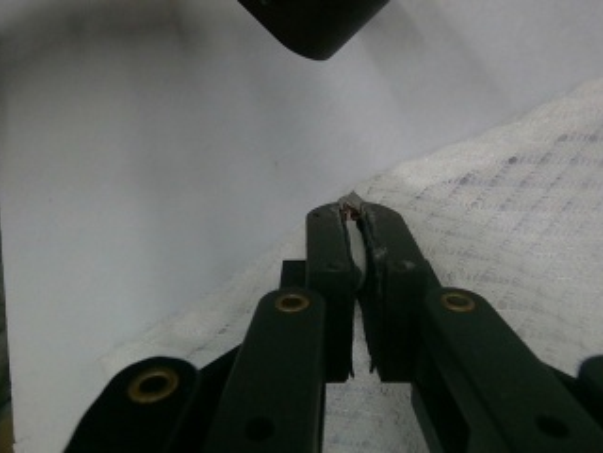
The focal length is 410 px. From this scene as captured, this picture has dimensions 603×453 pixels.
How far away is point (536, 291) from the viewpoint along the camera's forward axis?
0.316 ft

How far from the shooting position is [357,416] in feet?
0.33

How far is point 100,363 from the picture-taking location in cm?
12.9

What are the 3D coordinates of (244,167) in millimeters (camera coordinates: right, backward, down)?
(-19, -138, -20)

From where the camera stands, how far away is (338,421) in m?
0.10

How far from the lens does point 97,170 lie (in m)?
0.16

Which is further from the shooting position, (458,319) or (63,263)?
(63,263)

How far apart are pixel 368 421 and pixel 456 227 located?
0.06 m

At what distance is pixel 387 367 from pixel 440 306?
1.8 centimetres

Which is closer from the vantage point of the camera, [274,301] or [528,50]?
[274,301]

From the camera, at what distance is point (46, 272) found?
14.9cm

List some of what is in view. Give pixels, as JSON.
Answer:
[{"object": "mesh bag", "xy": [541, 189]}]

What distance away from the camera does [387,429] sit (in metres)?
0.10

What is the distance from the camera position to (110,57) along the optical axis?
0.585 ft

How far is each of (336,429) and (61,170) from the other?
0.14 metres

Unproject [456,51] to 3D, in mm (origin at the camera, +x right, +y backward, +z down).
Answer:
(51, -131, -57)

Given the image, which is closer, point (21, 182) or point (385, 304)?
point (385, 304)

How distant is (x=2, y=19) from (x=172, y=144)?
142 millimetres
